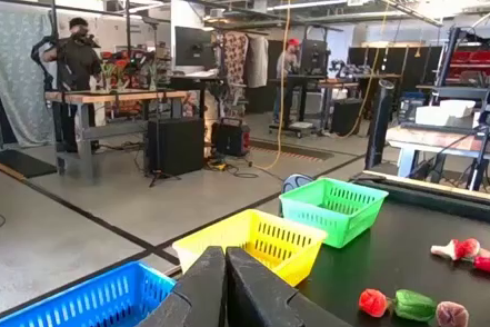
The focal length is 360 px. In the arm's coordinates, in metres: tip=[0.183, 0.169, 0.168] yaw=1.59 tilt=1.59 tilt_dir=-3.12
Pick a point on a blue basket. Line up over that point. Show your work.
Blue basket: pixel (76, 308)
Where the gripper would land: below the image
Gap right in the image ≈ -0.117 m
Gap up in the image ≈ 0.169 m
Image right, in the arm's axes = (cos(yaw), sin(yaw)) = (cos(1.59), sin(1.59)) = (-0.019, 1.000)
Image up, in the arm's axes = (-sin(yaw), cos(yaw)) = (-1.000, -0.019)
Move = gap right × image right + gap up × image up = -0.117 × (-0.019, 1.000) + 0.169 × (-1.000, -0.019) = (-0.167, -0.120) m
Goal = tip + move = (0.183, 0.169) + (-0.167, -0.120) = (0.016, 0.049) m
Distance to move = √((-0.167)² + (-0.120)²) = 0.206 m
Lined up before moving (within 0.02 m)? 0.206 ≥ 0.02, so no
